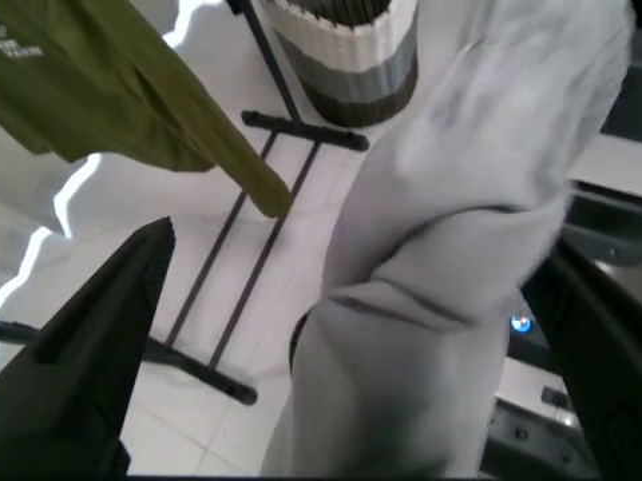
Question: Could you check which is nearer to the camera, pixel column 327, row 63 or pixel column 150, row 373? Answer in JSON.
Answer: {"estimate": "pixel column 327, row 63"}

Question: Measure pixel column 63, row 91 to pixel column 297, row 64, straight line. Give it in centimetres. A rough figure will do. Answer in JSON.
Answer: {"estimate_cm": 63}

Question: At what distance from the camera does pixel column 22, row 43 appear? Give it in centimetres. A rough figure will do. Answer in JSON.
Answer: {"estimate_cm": 49}

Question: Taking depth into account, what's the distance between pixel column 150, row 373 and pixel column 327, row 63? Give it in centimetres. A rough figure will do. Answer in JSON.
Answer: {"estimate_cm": 87}

